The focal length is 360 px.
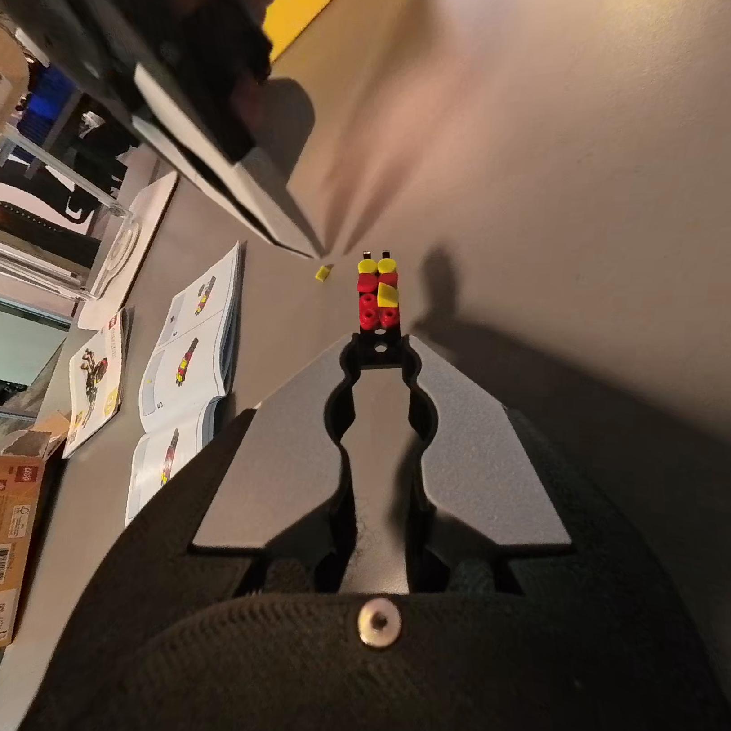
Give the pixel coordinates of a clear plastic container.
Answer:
(46,248)

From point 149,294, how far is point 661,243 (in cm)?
44.2

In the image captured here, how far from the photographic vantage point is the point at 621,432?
0.105 metres

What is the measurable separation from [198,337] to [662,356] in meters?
0.276

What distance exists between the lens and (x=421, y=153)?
0.676 feet

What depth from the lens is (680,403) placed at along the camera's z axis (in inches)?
3.89

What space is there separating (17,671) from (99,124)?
3361 millimetres

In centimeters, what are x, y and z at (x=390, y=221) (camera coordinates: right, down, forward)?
(1.4, -8.0, 20.4)

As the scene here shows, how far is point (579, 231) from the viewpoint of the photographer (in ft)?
0.441

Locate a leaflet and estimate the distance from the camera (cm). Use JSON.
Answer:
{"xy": [97, 374], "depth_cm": 40.2}

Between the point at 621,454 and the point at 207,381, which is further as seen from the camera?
the point at 207,381

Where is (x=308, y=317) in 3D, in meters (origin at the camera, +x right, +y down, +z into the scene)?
(-0.034, -0.029, 0.220)

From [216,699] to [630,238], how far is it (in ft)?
0.523

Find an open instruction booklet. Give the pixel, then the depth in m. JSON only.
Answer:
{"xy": [195, 365], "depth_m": 0.263}

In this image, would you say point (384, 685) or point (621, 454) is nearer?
point (384, 685)

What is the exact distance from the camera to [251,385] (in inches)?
9.17

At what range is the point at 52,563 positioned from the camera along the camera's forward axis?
32.5cm

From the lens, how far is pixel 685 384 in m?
0.099

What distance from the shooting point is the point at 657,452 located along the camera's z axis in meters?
0.098

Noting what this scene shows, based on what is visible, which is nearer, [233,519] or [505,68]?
[233,519]
